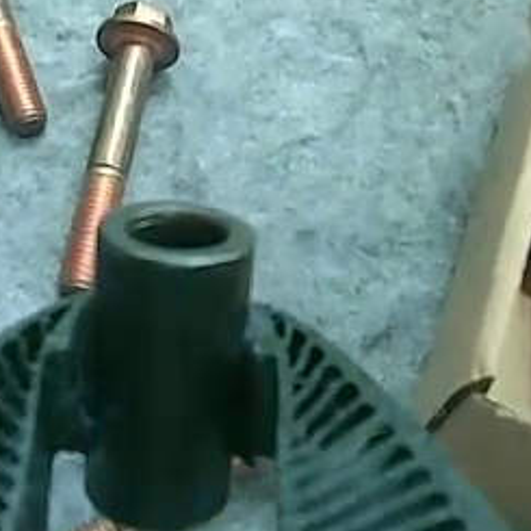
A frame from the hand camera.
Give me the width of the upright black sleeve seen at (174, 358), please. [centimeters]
Roughly 2.2 centimeters.
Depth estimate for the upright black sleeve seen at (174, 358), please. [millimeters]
It's about 114 millimeters away.
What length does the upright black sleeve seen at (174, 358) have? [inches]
It comes to about 1.6 inches.
